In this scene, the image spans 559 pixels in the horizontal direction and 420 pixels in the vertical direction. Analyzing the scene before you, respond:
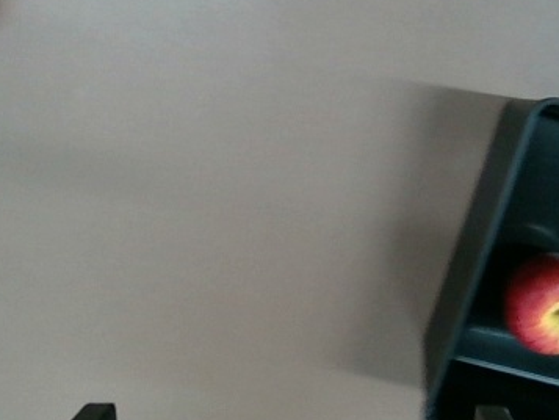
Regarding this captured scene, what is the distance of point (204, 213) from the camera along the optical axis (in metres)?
0.500

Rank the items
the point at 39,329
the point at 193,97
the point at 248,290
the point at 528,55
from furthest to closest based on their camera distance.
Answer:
the point at 39,329 → the point at 248,290 → the point at 193,97 → the point at 528,55

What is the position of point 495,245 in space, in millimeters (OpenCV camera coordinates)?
(175, 28, 477)

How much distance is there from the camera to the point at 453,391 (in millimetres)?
465

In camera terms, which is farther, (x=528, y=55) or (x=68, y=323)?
(x=68, y=323)

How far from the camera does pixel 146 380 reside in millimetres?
550

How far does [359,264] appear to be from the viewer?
496mm

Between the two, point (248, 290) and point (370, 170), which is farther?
point (248, 290)

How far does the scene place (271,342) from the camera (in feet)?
1.721

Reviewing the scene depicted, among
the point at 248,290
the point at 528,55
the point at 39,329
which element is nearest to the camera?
the point at 528,55

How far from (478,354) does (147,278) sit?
287 millimetres

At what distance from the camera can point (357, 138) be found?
0.468 meters

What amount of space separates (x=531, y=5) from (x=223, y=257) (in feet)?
1.011

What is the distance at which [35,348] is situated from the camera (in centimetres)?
55.4

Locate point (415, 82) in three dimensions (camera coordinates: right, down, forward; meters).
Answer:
(0.104, -0.097, 0.452)

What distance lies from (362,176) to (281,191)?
6.6cm

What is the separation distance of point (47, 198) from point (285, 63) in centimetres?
22.5

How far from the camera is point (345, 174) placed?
0.477 m

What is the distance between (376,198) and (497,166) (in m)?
0.104

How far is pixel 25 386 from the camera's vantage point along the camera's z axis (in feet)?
1.858

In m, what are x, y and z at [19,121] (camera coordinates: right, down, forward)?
(-0.204, -0.070, 0.498)

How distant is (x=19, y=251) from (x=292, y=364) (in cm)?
24.9

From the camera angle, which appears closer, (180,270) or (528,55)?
(528,55)
